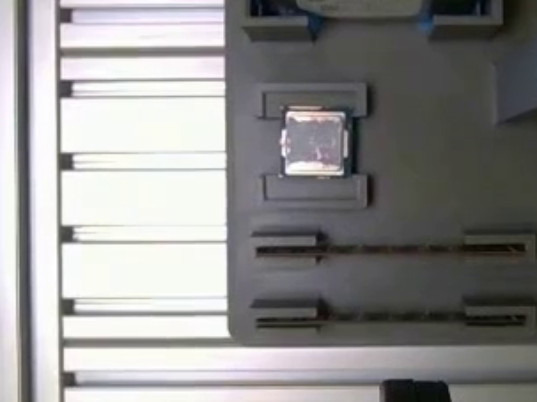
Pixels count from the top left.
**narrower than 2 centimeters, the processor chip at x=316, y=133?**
no

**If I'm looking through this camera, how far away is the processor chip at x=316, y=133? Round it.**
It's about 36 centimeters away.

